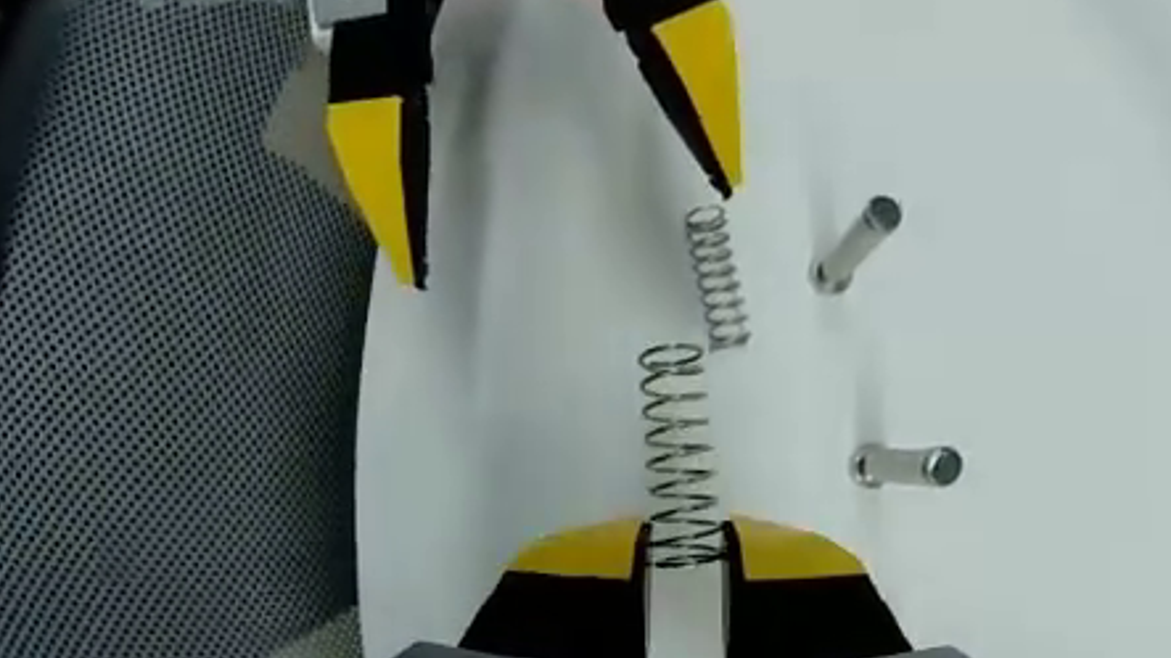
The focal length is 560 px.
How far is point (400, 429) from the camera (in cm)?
19.3
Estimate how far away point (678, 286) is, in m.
0.212
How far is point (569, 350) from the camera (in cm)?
20.4
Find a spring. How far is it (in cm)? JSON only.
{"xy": [707, 223], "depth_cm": 21.9}
